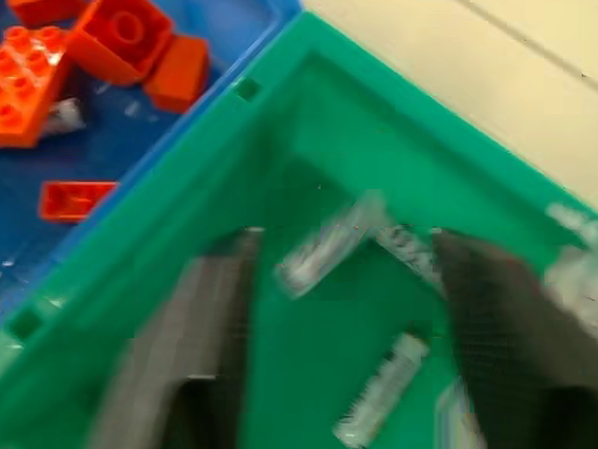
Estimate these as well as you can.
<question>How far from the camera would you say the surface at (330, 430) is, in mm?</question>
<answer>182</answer>
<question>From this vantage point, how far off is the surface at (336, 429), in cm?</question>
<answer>18.3</answer>
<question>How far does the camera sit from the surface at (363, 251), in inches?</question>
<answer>7.9</answer>
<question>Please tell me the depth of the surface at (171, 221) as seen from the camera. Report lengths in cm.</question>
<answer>14.0</answer>
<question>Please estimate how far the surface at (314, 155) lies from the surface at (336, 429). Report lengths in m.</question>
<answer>0.112</answer>
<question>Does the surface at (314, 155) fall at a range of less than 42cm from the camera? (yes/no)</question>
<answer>yes</answer>
